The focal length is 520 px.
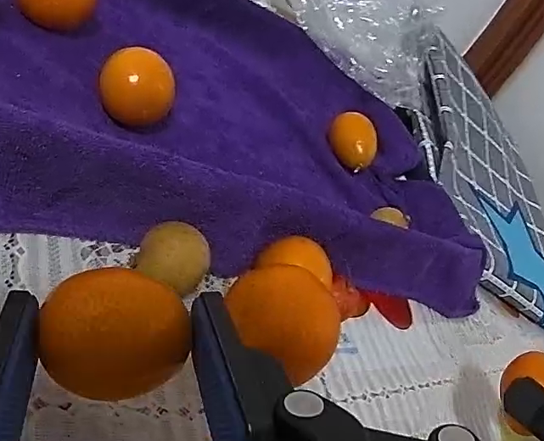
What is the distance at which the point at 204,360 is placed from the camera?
4.14 inches

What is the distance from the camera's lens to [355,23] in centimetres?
43.0

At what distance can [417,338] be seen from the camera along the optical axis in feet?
0.925

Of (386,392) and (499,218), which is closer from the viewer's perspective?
(386,392)

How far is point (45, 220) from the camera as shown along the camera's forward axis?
15.5 centimetres

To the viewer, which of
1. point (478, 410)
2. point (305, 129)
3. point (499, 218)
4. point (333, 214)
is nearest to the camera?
point (333, 214)

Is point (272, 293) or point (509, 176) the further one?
point (509, 176)

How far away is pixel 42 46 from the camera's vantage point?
0.703 feet

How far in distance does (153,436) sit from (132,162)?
0.084m

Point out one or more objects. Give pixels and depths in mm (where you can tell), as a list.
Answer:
- small orange [114, 348]: 106 mm
- purple towel [38, 110]

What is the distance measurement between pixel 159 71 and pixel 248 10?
172 mm

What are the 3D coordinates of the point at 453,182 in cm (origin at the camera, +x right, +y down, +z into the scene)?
(16.7, -3.0, 45.4)

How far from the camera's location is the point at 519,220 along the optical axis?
0.517 meters

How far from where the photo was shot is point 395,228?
0.822 feet

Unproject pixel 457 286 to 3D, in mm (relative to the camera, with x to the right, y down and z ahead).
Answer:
(117, 41, 308)

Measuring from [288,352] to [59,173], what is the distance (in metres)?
0.089

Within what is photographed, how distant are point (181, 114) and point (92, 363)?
0.169m

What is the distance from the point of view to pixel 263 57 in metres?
0.377
